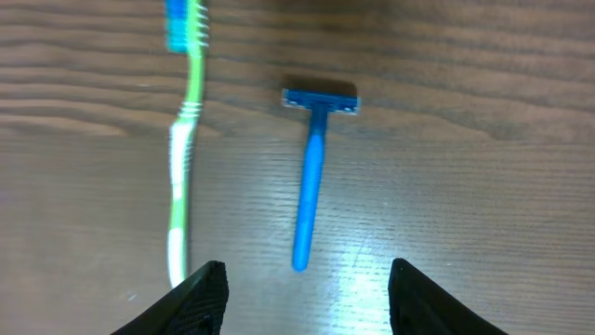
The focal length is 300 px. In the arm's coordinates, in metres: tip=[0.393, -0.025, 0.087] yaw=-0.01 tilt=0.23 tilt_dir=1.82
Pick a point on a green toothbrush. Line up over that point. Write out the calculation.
Green toothbrush: pixel (182, 129)
Going straight down, the gripper lands at: (306, 193)
Gap right in the image ≈ -0.073 m
Gap up in the image ≈ 0.035 m
Image right, in the arm's axes = (cos(yaw), sin(yaw)) = (cos(-0.01), sin(-0.01)) = (1.000, -0.010)
Image up, in the arm's axes = (-sin(yaw), cos(yaw)) = (0.010, 1.000)
Move = gap right × image right + gap up × image up = -0.073 × (1.000, -0.010) + 0.035 × (0.010, 1.000) = (-0.073, 0.036) m
New position = tip + move = (0.393, -0.025) + (-0.073, 0.036) = (0.320, 0.011) m
Length of the move = √((-0.073)² + 0.036²) = 0.081 m
Lined up already (within 0.02 m)? 0.081 ≥ 0.02, so no
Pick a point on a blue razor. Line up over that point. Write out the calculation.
Blue razor: pixel (325, 103)
Going straight down, the gripper lands at: (306, 193)
Gap right in the image ≈ 0.009 m
Gap up in the image ≈ 0.051 m
Image right, in the arm's axes = (cos(yaw), sin(yaw)) = (cos(-0.01), sin(-0.01)) = (1.000, -0.010)
Image up, in the arm's axes = (-sin(yaw), cos(yaw)) = (0.010, 1.000)
Move = gap right × image right + gap up × image up = 0.009 × (1.000, -0.010) + 0.051 × (0.010, 1.000) = (0.010, 0.051) m
New position = tip + move = (0.393, -0.025) + (0.010, 0.051) = (0.403, 0.026) m
Length of the move = √(0.010² + 0.051²) = 0.052 m
Lined up already (within 0.02 m)? 0.052 ≥ 0.02, so no
